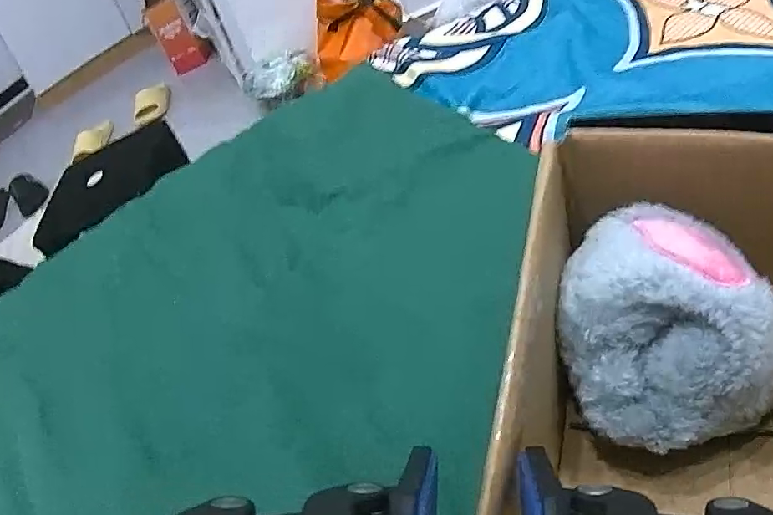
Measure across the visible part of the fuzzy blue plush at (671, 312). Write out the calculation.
Real size ≈ 8.9 cm
Opposite edges: (671, 207), (671, 451)
Apparent size = 451 - 207 = 244 px
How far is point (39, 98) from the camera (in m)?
1.953
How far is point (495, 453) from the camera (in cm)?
15.3
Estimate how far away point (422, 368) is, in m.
0.310
